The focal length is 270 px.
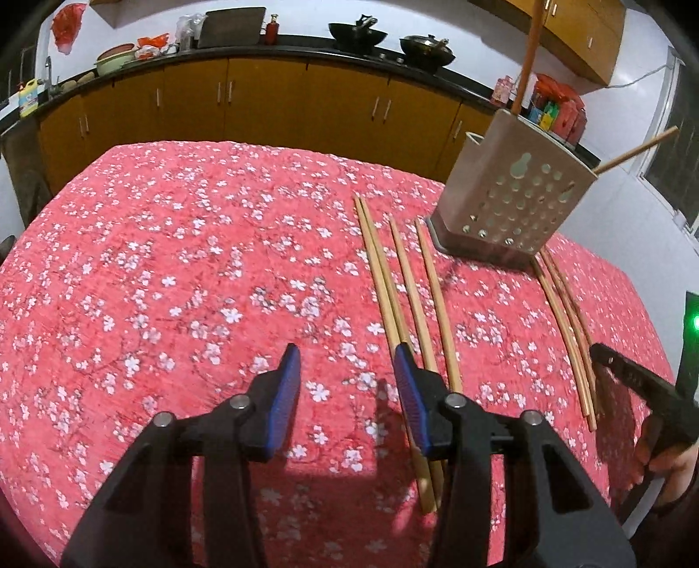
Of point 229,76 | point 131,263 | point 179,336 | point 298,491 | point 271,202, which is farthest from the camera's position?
point 229,76

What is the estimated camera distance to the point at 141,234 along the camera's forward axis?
0.580 feet

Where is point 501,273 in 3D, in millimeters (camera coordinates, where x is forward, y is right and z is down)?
(249, 160, -12)

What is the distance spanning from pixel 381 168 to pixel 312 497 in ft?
1.162

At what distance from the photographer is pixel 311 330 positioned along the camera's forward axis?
0.162 metres

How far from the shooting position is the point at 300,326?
16.2 cm

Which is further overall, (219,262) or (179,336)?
(219,262)

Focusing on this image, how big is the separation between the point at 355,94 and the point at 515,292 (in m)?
1.196

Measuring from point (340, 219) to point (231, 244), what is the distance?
0.332ft

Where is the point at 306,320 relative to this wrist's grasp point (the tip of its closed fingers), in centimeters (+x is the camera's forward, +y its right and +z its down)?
(3.5, -2.6, -1.3)

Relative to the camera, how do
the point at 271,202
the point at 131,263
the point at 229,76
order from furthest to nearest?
1. the point at 229,76
2. the point at 271,202
3. the point at 131,263

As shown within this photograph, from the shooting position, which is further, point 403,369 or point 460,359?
point 460,359

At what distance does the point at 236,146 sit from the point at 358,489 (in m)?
0.382

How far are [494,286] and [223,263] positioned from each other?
0.776ft

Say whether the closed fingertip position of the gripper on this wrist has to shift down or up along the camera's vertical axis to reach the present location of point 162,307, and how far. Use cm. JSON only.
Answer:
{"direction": "up", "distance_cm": 2.0}

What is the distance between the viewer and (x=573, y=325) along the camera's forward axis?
8.78 inches

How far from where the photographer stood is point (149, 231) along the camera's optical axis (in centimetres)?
18.1

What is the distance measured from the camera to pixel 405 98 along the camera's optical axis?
103.4 cm

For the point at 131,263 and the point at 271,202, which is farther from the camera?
the point at 271,202

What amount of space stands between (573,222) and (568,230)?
8.5cm

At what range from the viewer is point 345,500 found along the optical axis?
0.331 ft

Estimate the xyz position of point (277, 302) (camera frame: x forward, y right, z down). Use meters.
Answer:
(0.169, -0.046, 0.011)

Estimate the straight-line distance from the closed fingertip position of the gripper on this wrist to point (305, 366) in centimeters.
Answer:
3.0

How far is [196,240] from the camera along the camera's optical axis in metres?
0.187

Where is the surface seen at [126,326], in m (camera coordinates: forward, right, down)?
(0.127, -0.142, 0.027)

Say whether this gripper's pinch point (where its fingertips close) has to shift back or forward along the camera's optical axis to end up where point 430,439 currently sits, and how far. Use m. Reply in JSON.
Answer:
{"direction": "back", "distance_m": 0.065}

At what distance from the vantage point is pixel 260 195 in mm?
241
